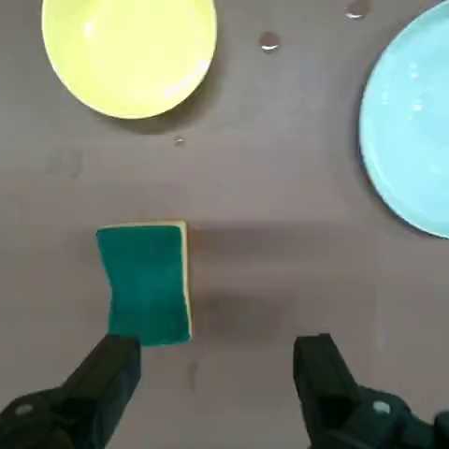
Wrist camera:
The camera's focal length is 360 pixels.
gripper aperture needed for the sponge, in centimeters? 6.3
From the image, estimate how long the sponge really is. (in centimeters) 10.0
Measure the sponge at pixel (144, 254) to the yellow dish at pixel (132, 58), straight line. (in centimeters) 15.6
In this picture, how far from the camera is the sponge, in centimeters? 28.9
